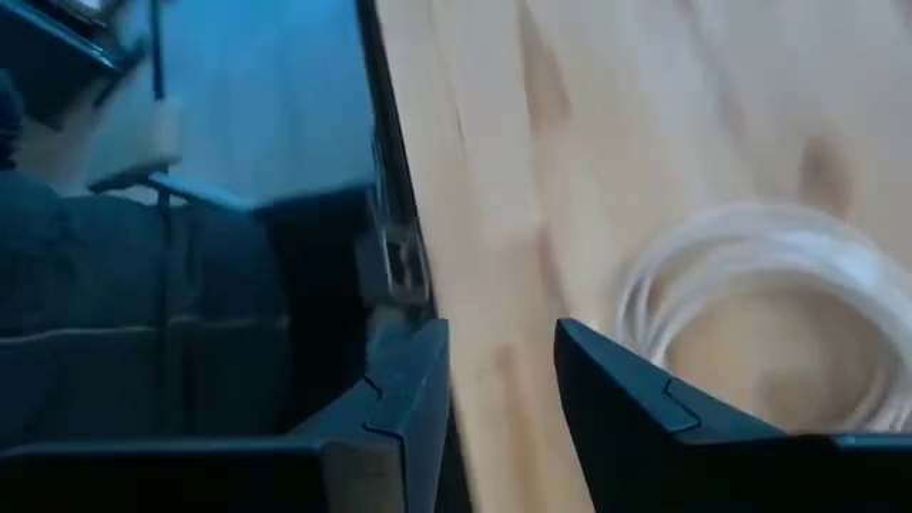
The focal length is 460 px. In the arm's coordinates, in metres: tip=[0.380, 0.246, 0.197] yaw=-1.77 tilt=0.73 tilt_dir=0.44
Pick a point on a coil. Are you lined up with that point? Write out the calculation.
Coil: at (777, 308)
Going straight down, the gripper lands at: (637, 346)
Offset right in the picture ≈ 0.074 m
Offset up in the picture ≈ 0.020 m
Picture right, in the arm's axes = (cos(yaw), sin(yaw)) = (cos(-1.77), sin(-1.77)) = (-0.198, -0.980)
Picture up, in the arm's axes = (-sin(yaw), cos(yaw)) = (0.980, -0.198)
Move = offset right * picture right + offset up * picture up = 0.074 * (-0.198, -0.980) + 0.020 * (0.980, -0.198) = (0.005, -0.076) m
Goal = tip + move = (0.380, 0.246) + (0.005, -0.076) = (0.385, 0.170) m
Length of the move = sqrt(0.005^2 + (-0.076)^2) = 0.076 m
Lined up (within 0.02 m)? 0.076 >= 0.02, so no
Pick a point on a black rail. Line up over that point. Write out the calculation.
Black rail: at (392, 214)
Going straight down, the gripper lands at: (637, 346)
Offset right in the picture ≈ -0.161 m
Offset up in the picture ≈ 0.096 m
Picture right, in the arm's axes = (cos(yaw), sin(yaw)) = (cos(-1.77), sin(-1.77)) = (-0.198, -0.980)
Picture up, in the arm's axes = (-sin(yaw), cos(yaw)) = (0.980, -0.198)
Move = offset right * picture right + offset up * picture up = -0.161 * (-0.198, -0.980) + 0.096 * (0.980, -0.198) = (0.126, 0.139) m
Goal = tip + move = (0.380, 0.246) + (0.126, 0.139) = (0.506, 0.385) m
Length of the move = sqrt(0.126^2 + 0.139^2) = 0.188 m
Lined up before the move (within 0.02 m)? 0.188 >= 0.02, so no
